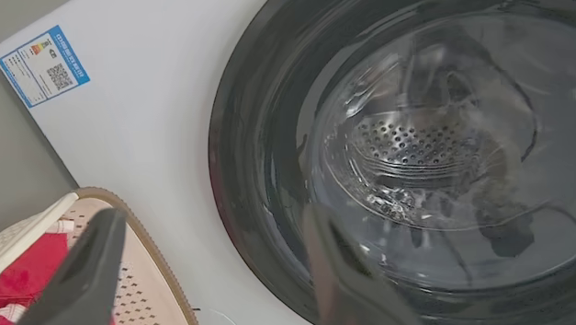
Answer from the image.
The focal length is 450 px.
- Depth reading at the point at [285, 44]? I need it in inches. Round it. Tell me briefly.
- Looks like 16 in.
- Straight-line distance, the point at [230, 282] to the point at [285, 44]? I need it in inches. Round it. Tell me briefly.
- Best guess: 13 in.
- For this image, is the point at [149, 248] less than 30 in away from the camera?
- yep
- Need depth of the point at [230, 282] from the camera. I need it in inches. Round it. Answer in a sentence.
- The camera is 23 in from the point at [230, 282].
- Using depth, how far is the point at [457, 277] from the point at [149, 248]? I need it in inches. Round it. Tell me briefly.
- Around 14 in.
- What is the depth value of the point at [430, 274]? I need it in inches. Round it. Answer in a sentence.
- It's about 21 in away.
